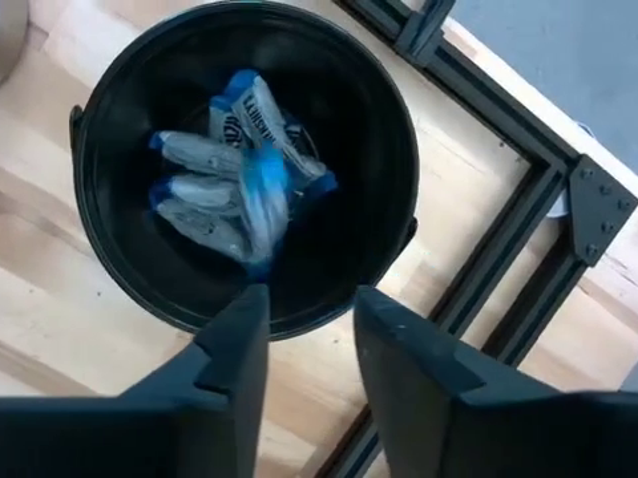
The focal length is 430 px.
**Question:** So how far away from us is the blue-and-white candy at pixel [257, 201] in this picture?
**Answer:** 0.242 m

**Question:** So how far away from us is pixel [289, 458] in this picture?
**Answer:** 0.333 m

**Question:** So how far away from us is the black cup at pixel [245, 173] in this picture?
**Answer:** 0.240 m

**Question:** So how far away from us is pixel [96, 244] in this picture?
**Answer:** 0.176 m

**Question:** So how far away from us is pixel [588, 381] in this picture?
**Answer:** 0.382 m

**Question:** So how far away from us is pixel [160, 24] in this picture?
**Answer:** 0.170 m

